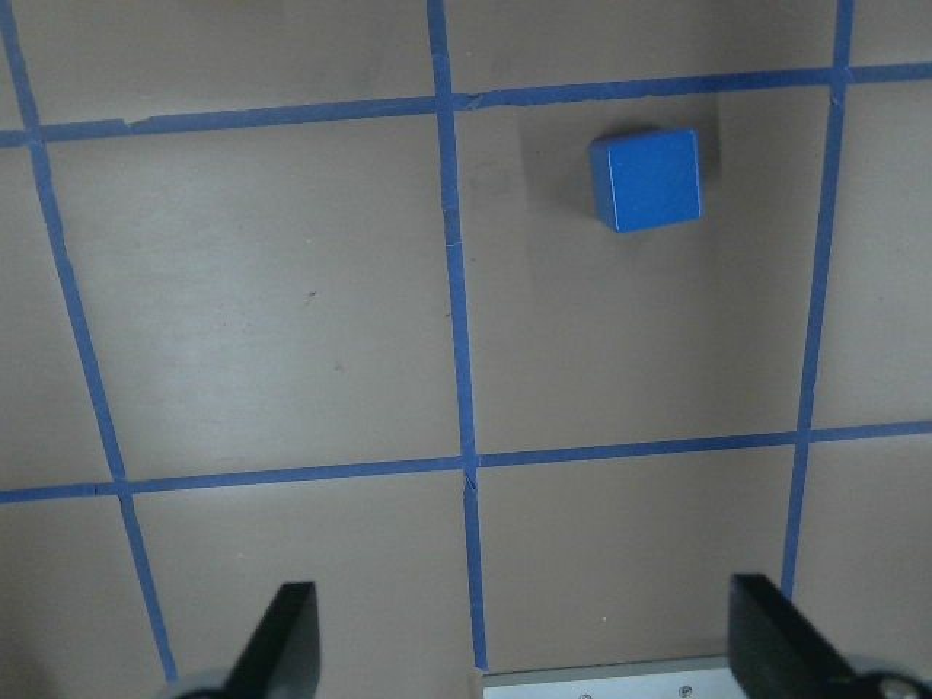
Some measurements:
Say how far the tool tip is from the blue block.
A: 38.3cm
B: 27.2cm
B: 27.2cm

